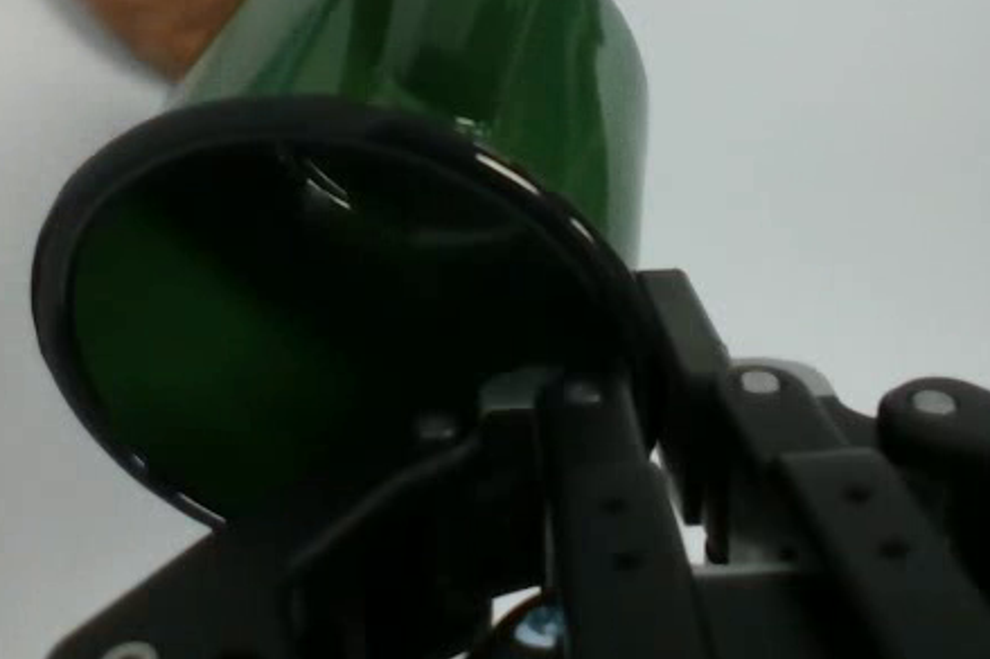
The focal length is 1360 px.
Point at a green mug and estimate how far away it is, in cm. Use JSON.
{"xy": [373, 215], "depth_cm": 24.4}
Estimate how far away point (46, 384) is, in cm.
33.4
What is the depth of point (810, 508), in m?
0.116
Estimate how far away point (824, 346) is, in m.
0.371
